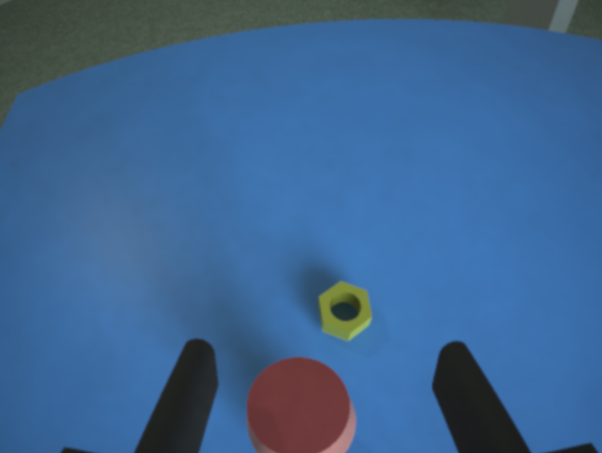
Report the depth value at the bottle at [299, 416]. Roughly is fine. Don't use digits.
Ten centimetres
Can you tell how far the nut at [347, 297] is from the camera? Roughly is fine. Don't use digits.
Twenty-six centimetres
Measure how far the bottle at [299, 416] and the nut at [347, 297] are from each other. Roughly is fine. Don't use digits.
Sixteen centimetres
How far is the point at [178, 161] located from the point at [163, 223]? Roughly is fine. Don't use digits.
Seven centimetres
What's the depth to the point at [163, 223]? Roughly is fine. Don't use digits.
Thirty-one centimetres
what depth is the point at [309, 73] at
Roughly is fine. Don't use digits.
Forty-two centimetres
